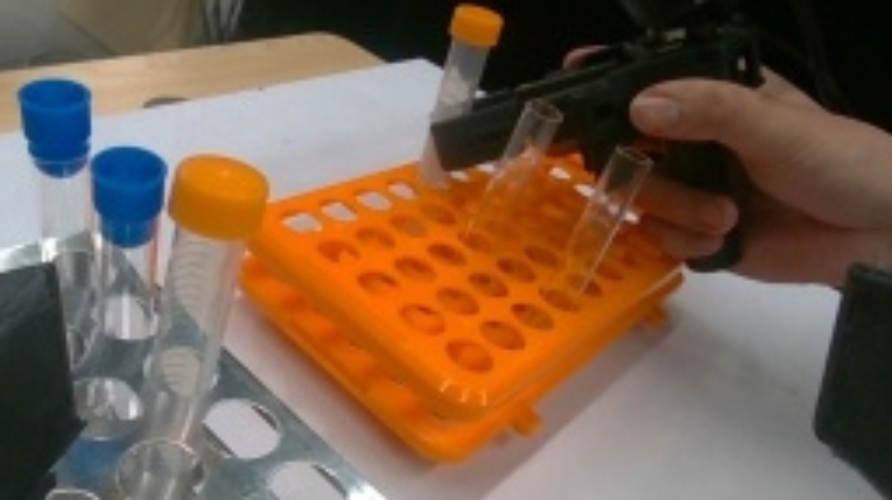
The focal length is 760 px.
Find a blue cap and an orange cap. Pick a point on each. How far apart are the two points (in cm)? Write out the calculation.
Blue cap: at (131, 169), depth ≈ 16.8 cm
Orange cap: at (218, 204), depth ≈ 16.0 cm
Difference across the image ≈ 2.3 cm
Depth difference = 16.8 − 16.0 = 0.8 cm
Distance = √(difference across the image² + depth difference²) = √(2.3² + 0.8²) = 2.4 cm
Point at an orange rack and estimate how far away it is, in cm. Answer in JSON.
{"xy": [439, 319], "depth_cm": 28.5}
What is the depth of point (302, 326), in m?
0.302
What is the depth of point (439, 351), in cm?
26.6
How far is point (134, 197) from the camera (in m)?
0.165
